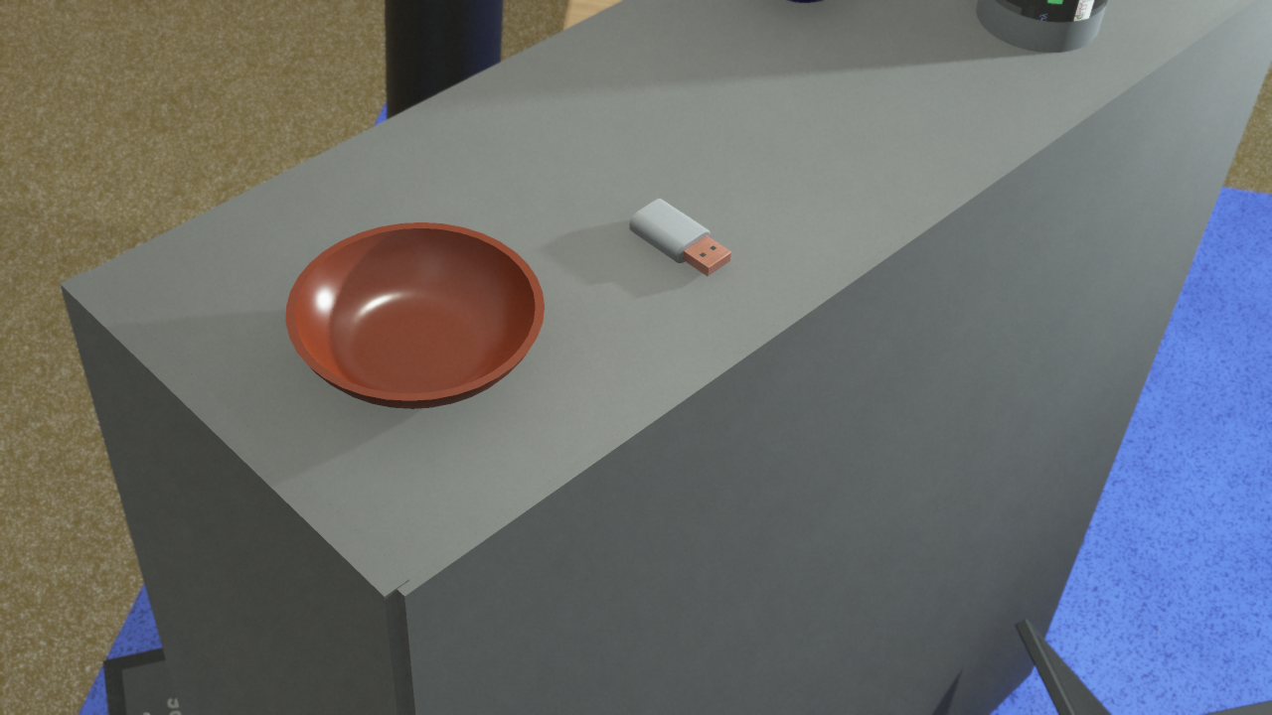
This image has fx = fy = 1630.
(1) Estimate the true distance between the plug at (679, 236) and the spot at (1223, 494).
A) 228.8 centimeters
B) 138.7 centimeters
C) 84.1 centimeters
D) 51.0 centimeters
Solution: C) 84.1 centimeters
(2) the depth at the spot at (1261, 468)?
A) 129.0 centimeters
B) 67.0 centimeters
C) 34.8 centimeters
Solution: A) 129.0 centimeters
(3) Guess how far the spot at (1010, 646) is from the lens.
A) 70.7 centimeters
B) 156.2 centimeters
C) 47.6 centimeters
D) 105.1 centimeters
Solution: D) 105.1 centimeters
(4) Checking: how far is the spot at (534, 345) from the bowl at (414, 314)?
A) 4.1 centimeters
B) 6.0 centimeters
Solution: A) 4.1 centimeters
(5) how far away is the bowl at (414, 314) from the camera in this shot
A) 54.4 centimeters
B) 37.3 centimeters
Solution: A) 54.4 centimeters
(6) What's the z-distance of the plug at (679, 236) from the camera?
A) 57.0 centimeters
B) 5.8 centimeters
C) 26.6 centimeters
D) 12.4 centimeters
Solution: A) 57.0 centimeters
